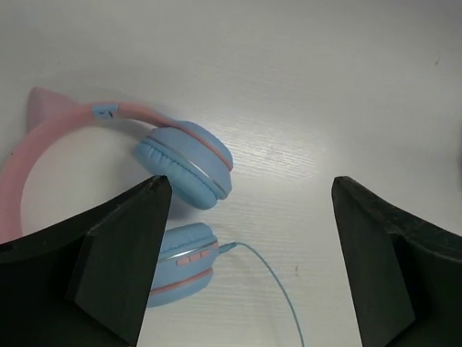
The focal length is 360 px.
### Please report the distance between the fingertips and the pink cat-ear headband @ (23,161). Answer in centimeters. Not visible? Then just say none.
My estimate: 25 centimetres.

### Tell the distance of the fingers tips to the earcups @ (185,161). Answer in centimeters. Not visible? Then just say none.
It's 15 centimetres.

